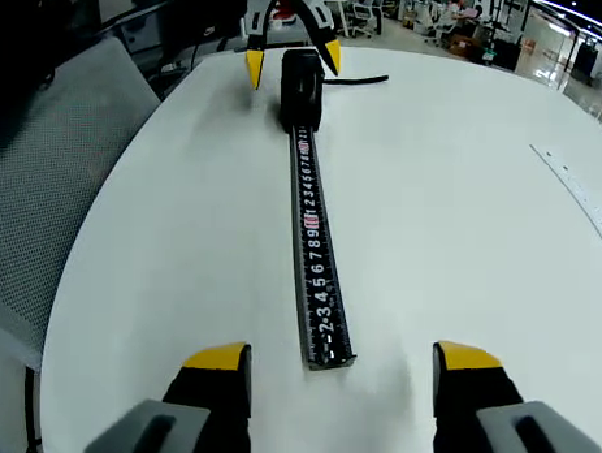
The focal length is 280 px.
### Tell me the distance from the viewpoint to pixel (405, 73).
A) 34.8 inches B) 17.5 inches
B

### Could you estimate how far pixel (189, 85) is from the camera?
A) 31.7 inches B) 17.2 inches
B

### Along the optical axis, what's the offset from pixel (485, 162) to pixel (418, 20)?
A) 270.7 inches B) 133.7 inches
B

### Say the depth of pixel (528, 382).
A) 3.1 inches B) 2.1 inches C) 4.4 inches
C

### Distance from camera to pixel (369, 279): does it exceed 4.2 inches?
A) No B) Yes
B

